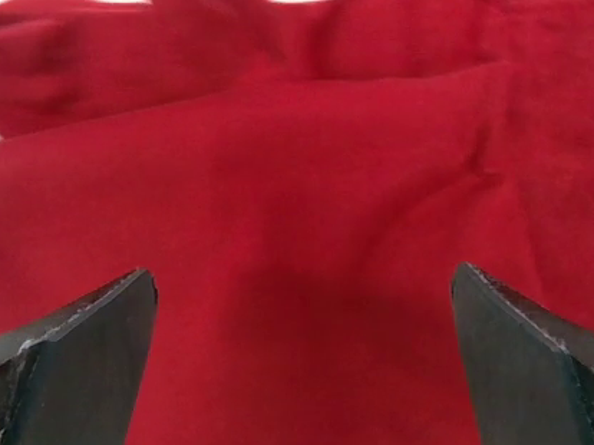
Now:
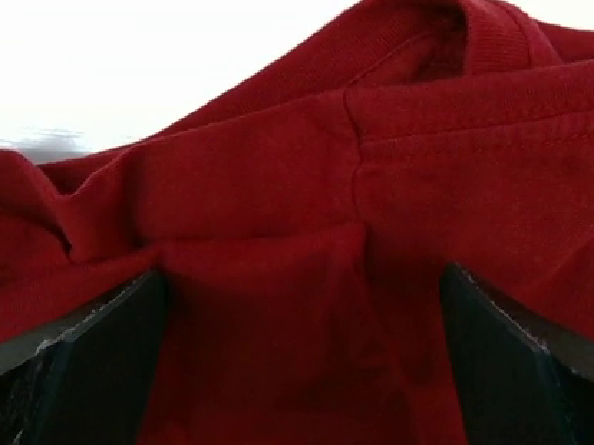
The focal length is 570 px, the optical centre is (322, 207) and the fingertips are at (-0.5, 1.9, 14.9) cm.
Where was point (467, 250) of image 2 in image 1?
[577, 89]
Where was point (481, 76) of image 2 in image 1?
out of view
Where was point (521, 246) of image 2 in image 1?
out of view
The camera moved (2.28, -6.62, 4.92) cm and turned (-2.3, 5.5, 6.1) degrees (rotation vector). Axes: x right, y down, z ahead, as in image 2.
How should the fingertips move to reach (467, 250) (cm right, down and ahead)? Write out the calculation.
Match in image 1: (577, 89)
Lens distortion: small
Without the rotation = (577, 89) rotated by (2.3, -5.5, -6.1) degrees = (502, 47)
Parallax in y = 47 - 250 = -203 px
Pixels from centre = 47 - 207 = -160 px
Depth = (focal length * move down - pixels from centre * move ahead) / parallax = (570 * (-6.62) - (-160) * 4.92) / (-203) = (-3773.4 - (-787.2)) / (-203) = -2986.2 / (-203) = 14.7 cm
Right of the camera = (x - centre x) * depth / focal length = (467 - 322) * 14.7 / 570 = 3.7 cm
Down from the camera = (y - centre y) * depth / focal length = (250 - 207) * 14.7 / 570 = 1.1 cm
From the fingertips = (right, down, depth) - fingertips = (3.7, 1.1, 14.7) - (-0.5, 1.9, 14.9) = (4.2, -0.8, -0.2) cm
Between the fingers? maybe
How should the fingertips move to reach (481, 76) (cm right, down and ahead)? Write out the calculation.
Match in image 1: out of view, so can't triangulate
Estimated depth: about 13.1 cm
Right of the camera = (x - centre x) * depth / focal length = (481 - 322) * 13.1 / 570 = 3.7 cm
Down from the camera = (y - centre y) * depth / focal length = (76 - 207) * 13.1 / 570 = -3.0 cm
From the fingertips = (right, down, depth) - fingertips = (3.7, -3.0, 13.1) - (-0.5, 1.9, 14.9) = (4.2, -4.9, -1.8) cm
Between the fingers? no
